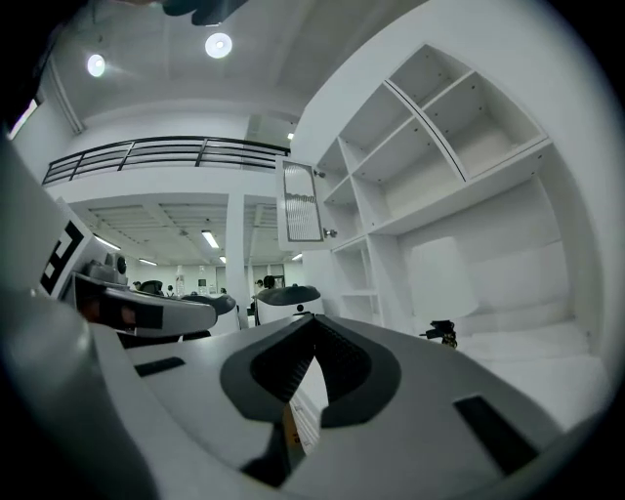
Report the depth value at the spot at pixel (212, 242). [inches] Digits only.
125.6

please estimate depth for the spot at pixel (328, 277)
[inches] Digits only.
53.0

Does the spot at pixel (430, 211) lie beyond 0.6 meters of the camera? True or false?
False

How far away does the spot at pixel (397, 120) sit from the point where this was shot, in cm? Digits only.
57.9

